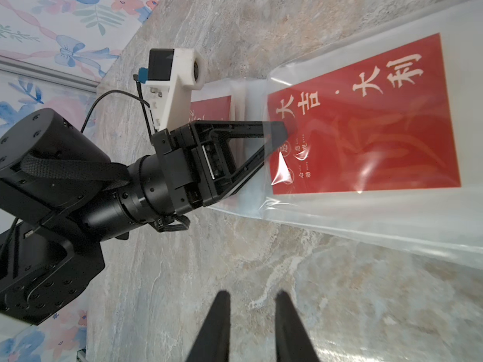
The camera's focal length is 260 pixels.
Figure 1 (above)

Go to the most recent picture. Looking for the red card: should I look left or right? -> right
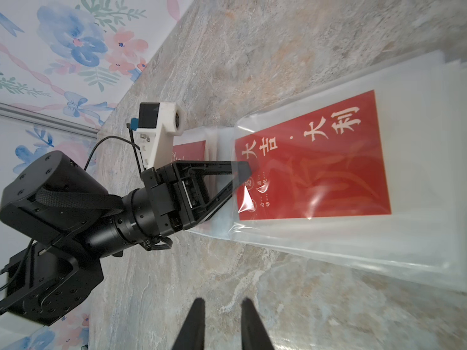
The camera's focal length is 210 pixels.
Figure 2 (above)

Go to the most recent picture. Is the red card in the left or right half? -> right
